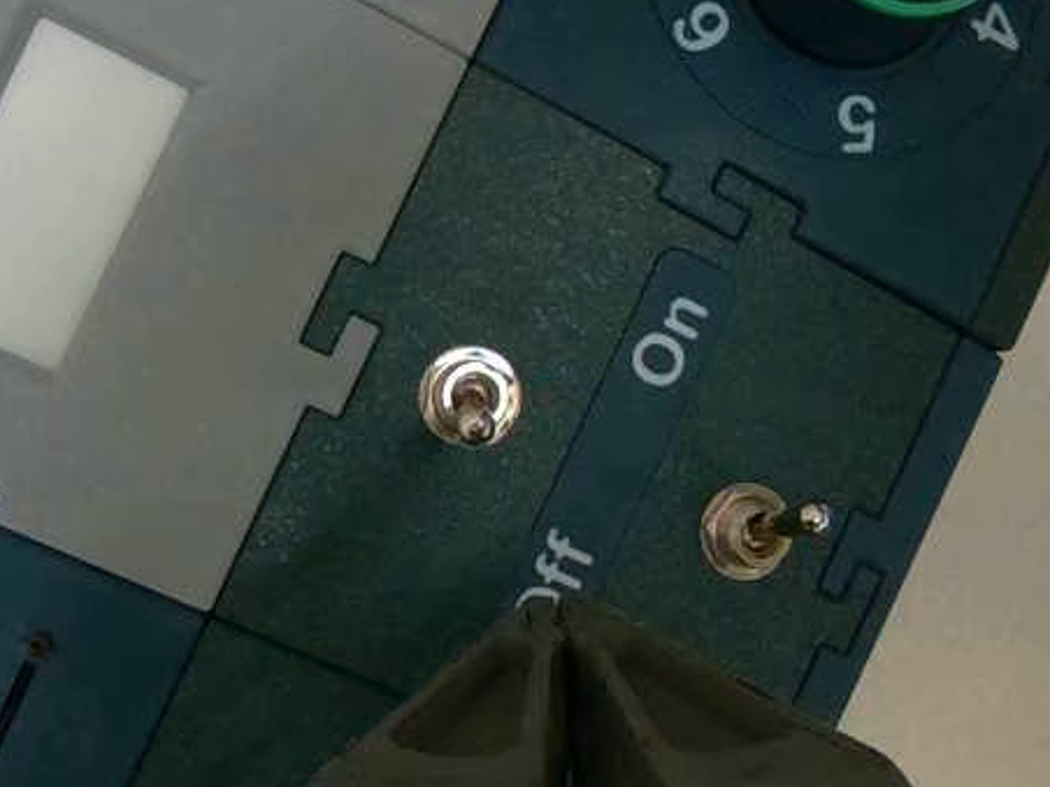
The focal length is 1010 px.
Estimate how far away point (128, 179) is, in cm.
15.6
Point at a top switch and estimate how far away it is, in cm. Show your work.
Location: (470, 393)
Edge pixels: (419, 396), (523, 396)
Apparent size = 523 − 419 = 104 px
Real size ≈ 1.7 cm
Distance from the camera = focal length × real size ÷ apparent size = 1010 × 1.7 ÷ 104 = 16.5 cm
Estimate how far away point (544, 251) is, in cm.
16.7
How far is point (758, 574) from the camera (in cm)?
17.4
